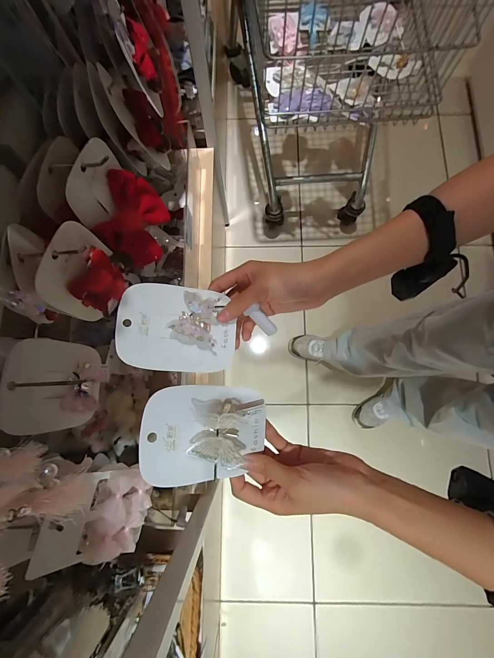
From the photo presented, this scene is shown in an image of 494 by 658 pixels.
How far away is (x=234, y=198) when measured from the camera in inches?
50.02

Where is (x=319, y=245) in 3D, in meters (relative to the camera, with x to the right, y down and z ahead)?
(0.297, -0.339, 1.226)

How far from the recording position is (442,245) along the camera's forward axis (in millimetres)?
295

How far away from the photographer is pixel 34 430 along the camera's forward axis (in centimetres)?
26.9

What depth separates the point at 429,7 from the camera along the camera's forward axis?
0.493 m

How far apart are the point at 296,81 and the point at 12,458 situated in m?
0.886

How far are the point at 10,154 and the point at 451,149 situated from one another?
1837 mm

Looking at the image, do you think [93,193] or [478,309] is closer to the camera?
[93,193]

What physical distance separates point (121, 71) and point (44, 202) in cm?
21.1

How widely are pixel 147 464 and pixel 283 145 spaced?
152.2 cm

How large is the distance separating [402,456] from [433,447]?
10.1 cm

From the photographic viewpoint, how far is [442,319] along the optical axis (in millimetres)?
619

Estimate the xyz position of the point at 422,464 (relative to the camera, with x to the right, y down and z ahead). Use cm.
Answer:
(57.9, 44.8, 99.2)

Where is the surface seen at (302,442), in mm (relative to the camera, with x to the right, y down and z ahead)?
(190, 392, 1038)

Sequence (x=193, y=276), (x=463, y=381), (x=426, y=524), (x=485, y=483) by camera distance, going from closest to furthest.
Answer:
(x=426, y=524)
(x=485, y=483)
(x=193, y=276)
(x=463, y=381)

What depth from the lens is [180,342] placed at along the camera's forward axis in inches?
11.98

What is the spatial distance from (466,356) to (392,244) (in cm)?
41.1

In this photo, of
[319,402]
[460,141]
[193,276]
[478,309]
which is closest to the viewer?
[478,309]

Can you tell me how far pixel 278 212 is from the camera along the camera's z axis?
3.567 feet

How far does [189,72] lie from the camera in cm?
77.4

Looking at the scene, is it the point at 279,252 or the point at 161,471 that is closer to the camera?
the point at 161,471

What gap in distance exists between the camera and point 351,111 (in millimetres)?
676
